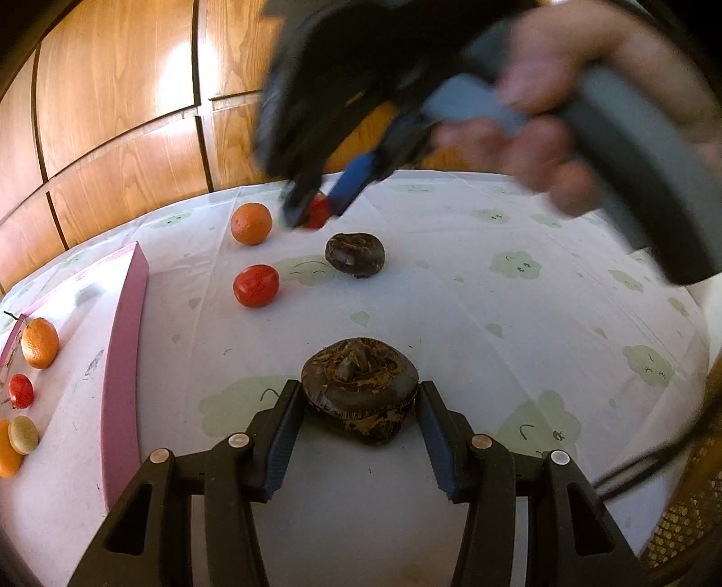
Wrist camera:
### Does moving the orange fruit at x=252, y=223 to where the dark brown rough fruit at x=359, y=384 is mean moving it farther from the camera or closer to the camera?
closer

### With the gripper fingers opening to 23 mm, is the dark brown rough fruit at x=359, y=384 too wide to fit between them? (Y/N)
Y

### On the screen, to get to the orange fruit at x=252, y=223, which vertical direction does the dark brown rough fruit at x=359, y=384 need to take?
up

